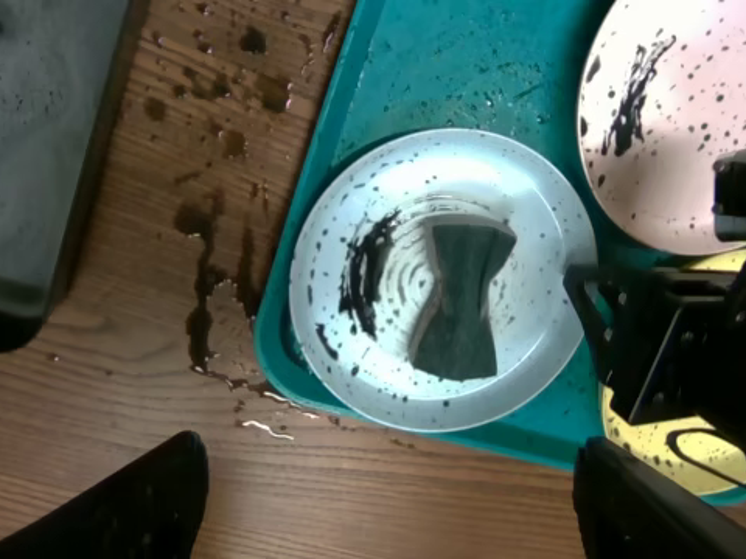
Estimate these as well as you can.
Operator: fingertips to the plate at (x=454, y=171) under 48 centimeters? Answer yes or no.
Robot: yes
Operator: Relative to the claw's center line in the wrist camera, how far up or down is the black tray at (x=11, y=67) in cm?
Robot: up: 5.8 centimeters
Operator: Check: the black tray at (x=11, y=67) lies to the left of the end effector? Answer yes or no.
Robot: yes
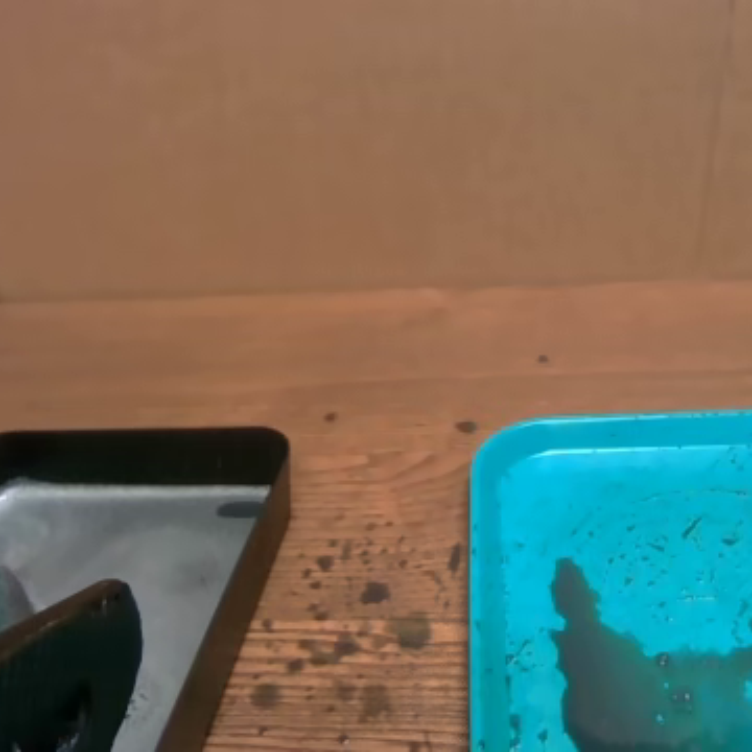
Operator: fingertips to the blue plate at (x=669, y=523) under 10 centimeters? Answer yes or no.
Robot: no
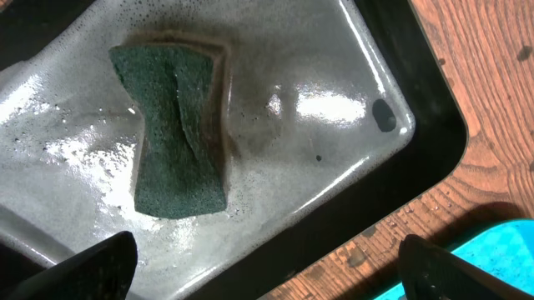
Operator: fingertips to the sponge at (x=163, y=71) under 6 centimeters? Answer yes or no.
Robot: no
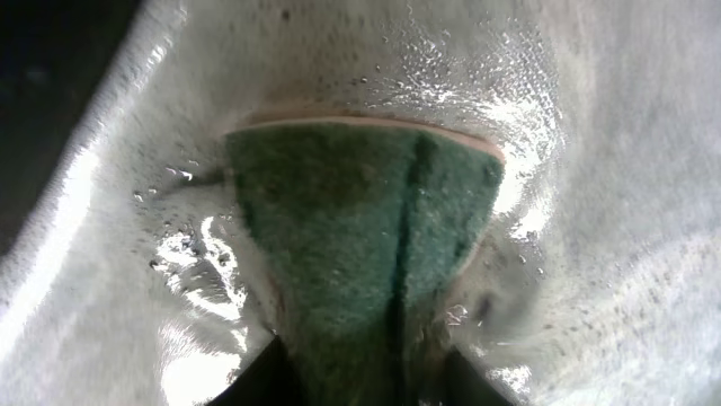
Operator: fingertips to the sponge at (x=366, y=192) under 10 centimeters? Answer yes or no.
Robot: yes
